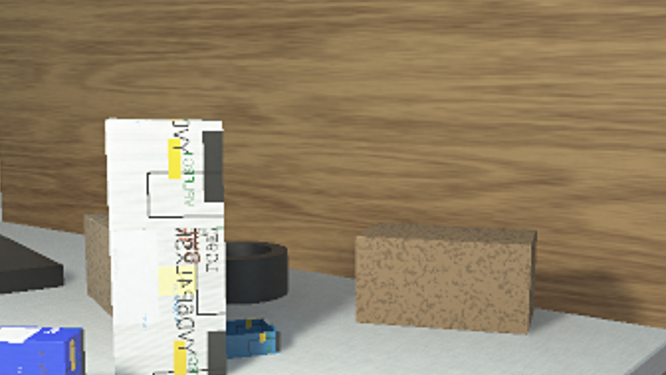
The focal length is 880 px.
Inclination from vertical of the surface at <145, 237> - 0 deg
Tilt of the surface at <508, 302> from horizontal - 90 deg
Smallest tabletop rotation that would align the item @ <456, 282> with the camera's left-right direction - 16 deg
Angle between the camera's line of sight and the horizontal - 7 deg
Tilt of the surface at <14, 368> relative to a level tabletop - 90 deg
